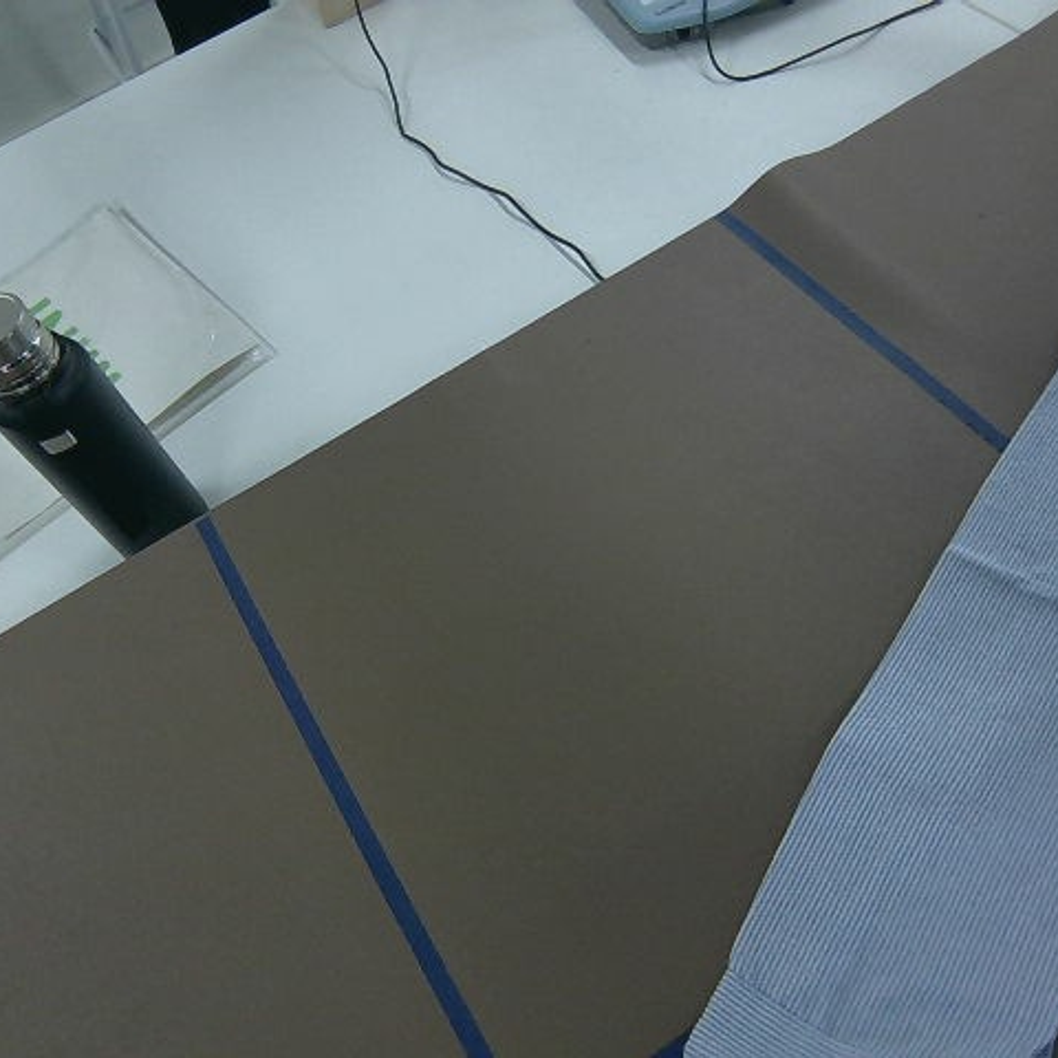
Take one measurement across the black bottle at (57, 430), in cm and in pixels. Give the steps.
True size ≈ 6.8 cm
Opposite edges: (25, 457), (114, 385)
Size in the image = sqrt((114 - 25)^2 + (457 - 385)^2) = 114 px
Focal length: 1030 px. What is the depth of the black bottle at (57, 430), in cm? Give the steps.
Depth = focal length * true size / size in the image = 1030 * 6.8 / 114 = 61.4 cm
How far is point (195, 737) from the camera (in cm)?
55.9
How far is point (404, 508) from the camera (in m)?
0.61
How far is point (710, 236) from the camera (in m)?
0.69
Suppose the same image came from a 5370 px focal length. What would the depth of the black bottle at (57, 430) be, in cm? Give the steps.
Depth = focal length * true size / size in the image = 5370 * 6.8 / 114 = 320.3 cm
